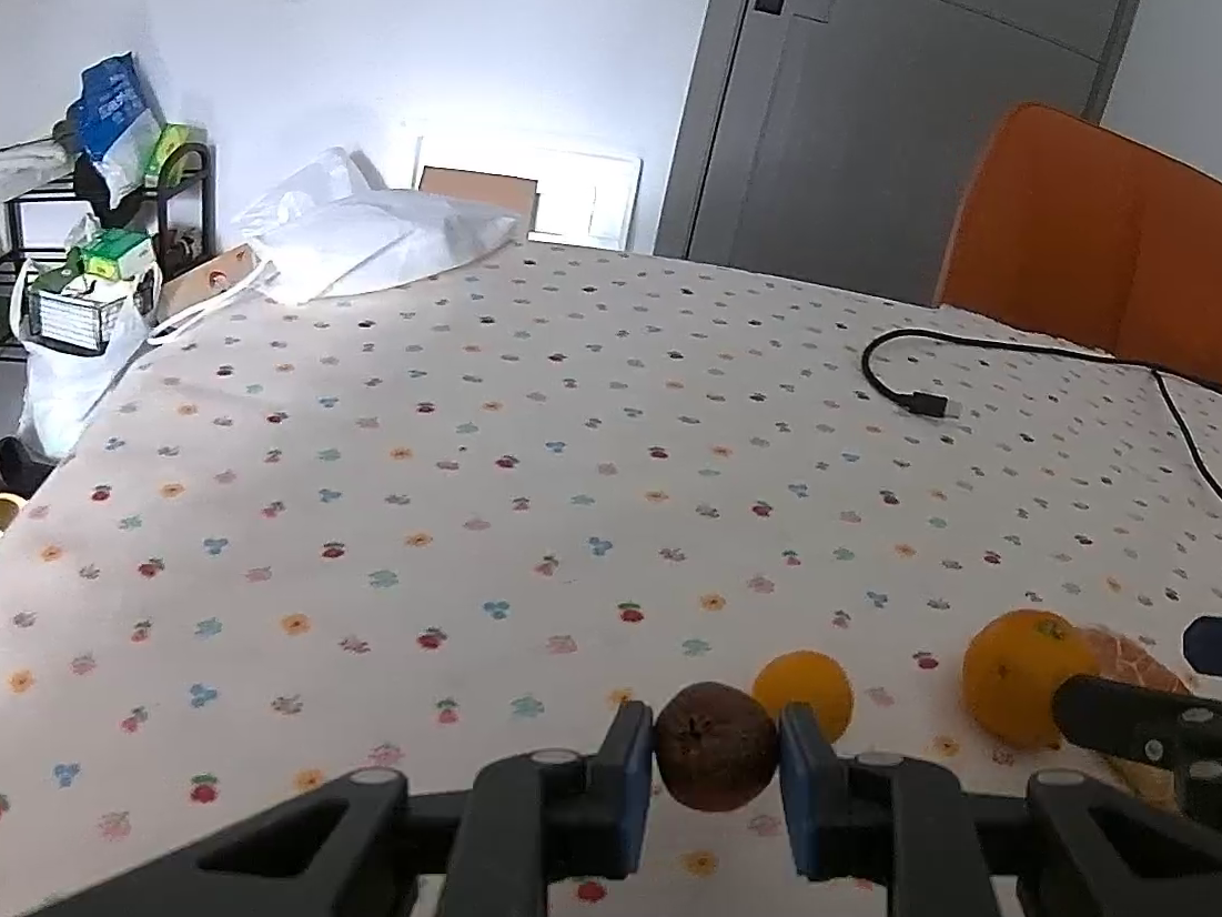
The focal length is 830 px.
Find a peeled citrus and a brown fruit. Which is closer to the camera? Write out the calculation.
Peeled citrus: pixel (814, 678), depth: about 19.7 cm
Brown fruit: pixel (715, 734), depth: about 13.3 cm
Compare the depths: 13.3 < 19.7
Answer: brown fruit
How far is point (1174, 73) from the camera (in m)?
1.272
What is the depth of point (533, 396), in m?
0.314
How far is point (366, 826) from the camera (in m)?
0.080
